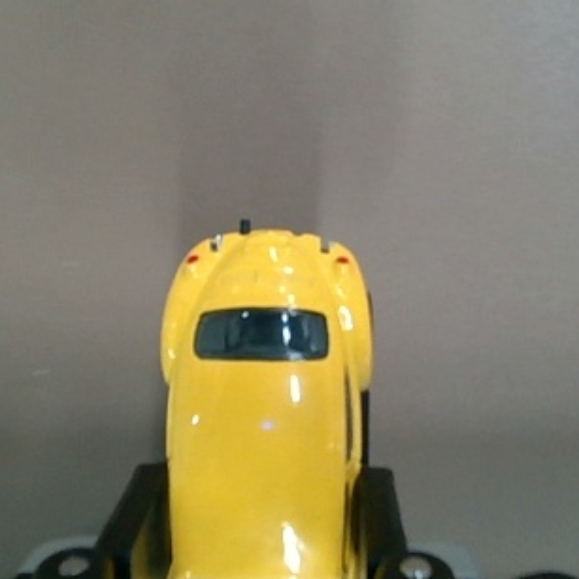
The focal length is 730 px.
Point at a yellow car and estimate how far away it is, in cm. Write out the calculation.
Location: (266, 355)
Edge pixels: (168, 457), (362, 459)
Size in the image = sqrt((362 - 168)^2 + (459 - 457)^2) = 194 px
Physical size ≈ 3.9 cm
Depth = focal length * physical size / size in the image = 730 * 3.9 / 194 = 14.7 cm
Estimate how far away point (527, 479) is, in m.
0.262
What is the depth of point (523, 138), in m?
0.253
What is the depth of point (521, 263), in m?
0.256
